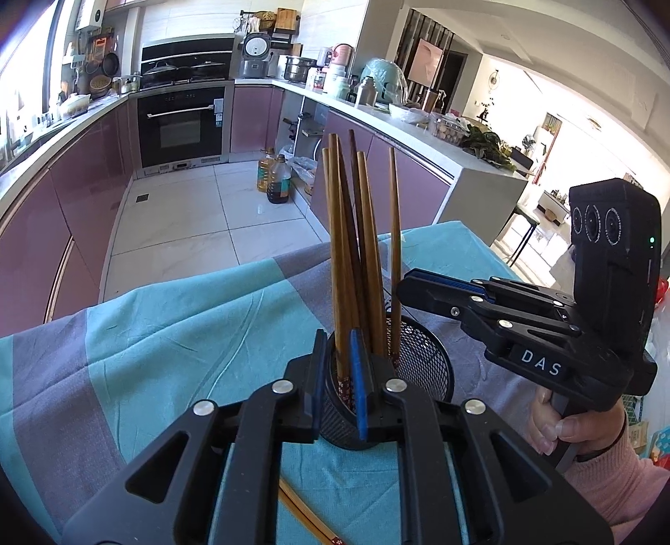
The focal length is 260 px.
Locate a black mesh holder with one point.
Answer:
(418, 356)

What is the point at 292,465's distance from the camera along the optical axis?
178mm

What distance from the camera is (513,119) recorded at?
11.503 ft

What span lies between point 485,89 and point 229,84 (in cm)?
425.5

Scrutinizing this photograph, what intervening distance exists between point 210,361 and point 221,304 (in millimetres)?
71

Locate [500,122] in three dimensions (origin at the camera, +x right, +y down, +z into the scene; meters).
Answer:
(3.083, -2.807, 3.564)

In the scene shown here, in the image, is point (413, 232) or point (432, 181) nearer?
point (413, 232)

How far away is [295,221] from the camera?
1655 millimetres

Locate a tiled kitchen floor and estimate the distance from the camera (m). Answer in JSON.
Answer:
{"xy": [201, 218], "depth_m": 1.486}

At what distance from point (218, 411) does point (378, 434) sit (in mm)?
48

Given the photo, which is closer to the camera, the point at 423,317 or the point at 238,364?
the point at 238,364

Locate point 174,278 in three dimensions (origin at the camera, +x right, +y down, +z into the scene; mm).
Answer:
(-830, 41, 1123)

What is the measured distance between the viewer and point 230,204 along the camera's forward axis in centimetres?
164.8

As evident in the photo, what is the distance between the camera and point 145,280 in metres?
1.064

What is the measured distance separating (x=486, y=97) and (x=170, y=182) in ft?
16.345

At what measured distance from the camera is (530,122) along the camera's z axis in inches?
136.47

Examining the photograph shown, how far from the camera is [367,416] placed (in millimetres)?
68

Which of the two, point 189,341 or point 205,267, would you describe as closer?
point 189,341

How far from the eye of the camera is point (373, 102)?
3.655ft
